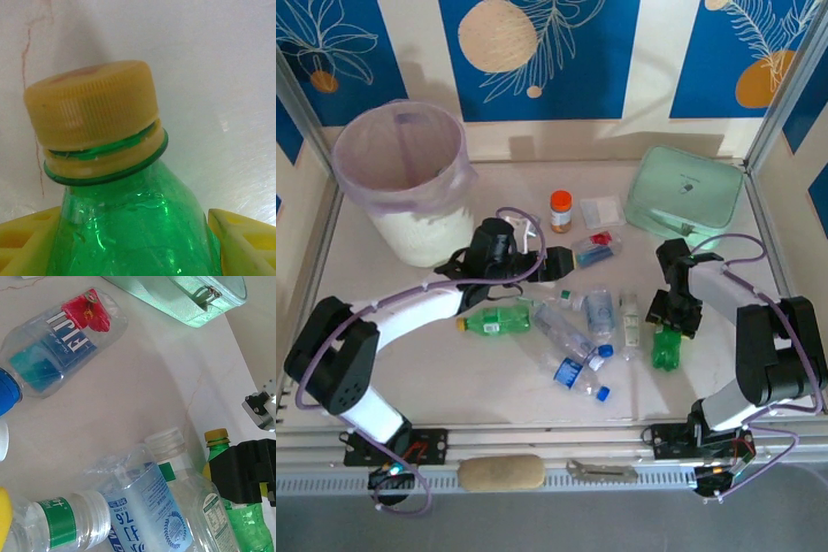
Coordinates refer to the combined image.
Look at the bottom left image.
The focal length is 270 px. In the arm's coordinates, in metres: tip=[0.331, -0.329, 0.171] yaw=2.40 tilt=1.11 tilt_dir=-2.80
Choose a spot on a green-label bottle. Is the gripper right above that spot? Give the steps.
Green-label bottle: pixel (54, 527)
Where the gripper would land: (25, 514)
Error right in the picture ≈ 0.019 m
Error up in the picture ≈ -0.007 m
Picture right, in the arm's axes = (cos(yaw), sin(yaw)) = (cos(2.40), sin(2.40)) = (-0.737, 0.675)
Picture up, in the arm's axes = (-sin(yaw), cos(yaw)) = (-0.675, -0.737)
Move = error right × picture right + error up × picture up = 0.019 × (-0.737, 0.675) + (-0.007) × (-0.675, -0.737) = (-0.009, 0.018) m
Target = tip + move = (0.331, -0.329) + (-0.009, 0.018) = (0.322, -0.311) m
Distance to move = √((-0.009)² + 0.018²) = 0.02012 m
Lined up (within 0.02 m)? 0.02012 ≥ 0.02, so no
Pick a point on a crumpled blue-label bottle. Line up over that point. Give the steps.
Crumpled blue-label bottle: pixel (144, 510)
Where the gripper would land: (25, 514)
Error right in the picture ≈ 0.087 m
Error up in the picture ≈ 0.005 m
Picture right, in the arm's axes = (cos(yaw), sin(yaw)) = (cos(2.40), sin(2.40)) = (-0.737, 0.675)
Picture up, in the arm's axes = (-sin(yaw), cos(yaw)) = (-0.675, -0.737)
Move = error right × picture right + error up × picture up = 0.087 × (-0.737, 0.675) + 0.005 × (-0.675, -0.737) = (-0.067, 0.055) m
Target = tip + move = (0.331, -0.329) + (-0.067, 0.055) = (0.264, -0.274) m
Distance to move = √((-0.067)² + 0.055²) = 0.087 m
Lined up to begin with (within 0.02 m)? 0.087 ≥ 0.02, so no
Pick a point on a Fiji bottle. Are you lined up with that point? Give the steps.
Fiji bottle: pixel (61, 344)
Where the gripper would land: (25, 514)
Error right in the picture ≈ 0.000 m
Error up in the picture ≈ 0.121 m
Picture right, in the arm's axes = (cos(yaw), sin(yaw)) = (cos(2.40), sin(2.40)) = (-0.737, 0.675)
Picture up, in the arm's axes = (-sin(yaw), cos(yaw)) = (-0.675, -0.737)
Move = error right × picture right + error up × picture up = 0.000 × (-0.737, 0.675) + 0.121 × (-0.675, -0.737) = (-0.082, -0.089) m
Target = tip + move = (0.331, -0.329) + (-0.082, -0.089) = (0.249, -0.418) m
Distance to move = √((-0.082)² + (-0.089)²) = 0.121 m
Lined up (within 0.02 m)? 0.121 ≥ 0.02, so no
